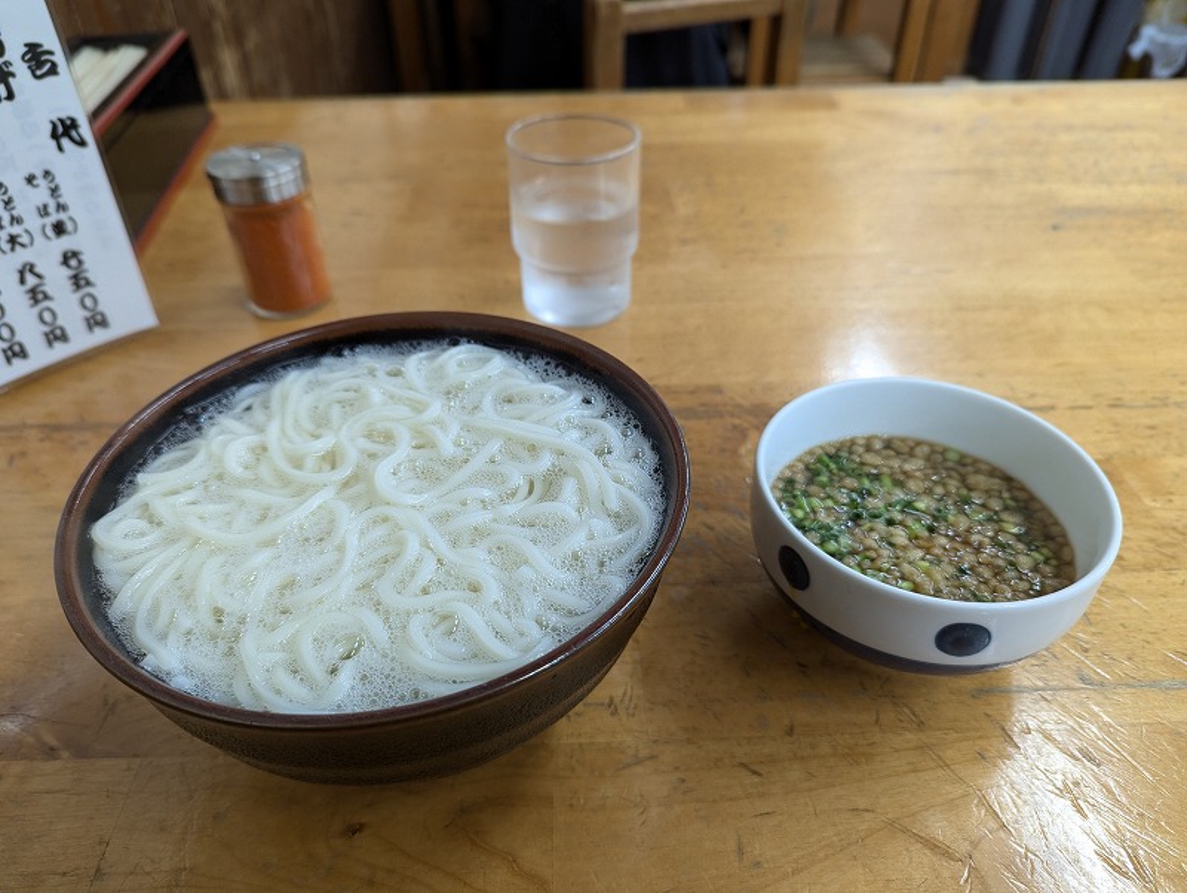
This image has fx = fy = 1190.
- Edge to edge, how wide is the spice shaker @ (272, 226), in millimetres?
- 42 mm
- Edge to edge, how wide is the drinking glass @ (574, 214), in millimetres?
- 64 mm
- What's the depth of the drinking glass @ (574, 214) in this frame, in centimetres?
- 60.1 cm
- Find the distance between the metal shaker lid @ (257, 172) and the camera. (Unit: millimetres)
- 560 mm
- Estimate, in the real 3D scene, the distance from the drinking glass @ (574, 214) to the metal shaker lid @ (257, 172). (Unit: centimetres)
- 15.4 cm
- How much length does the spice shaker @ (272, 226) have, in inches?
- 3.4 in
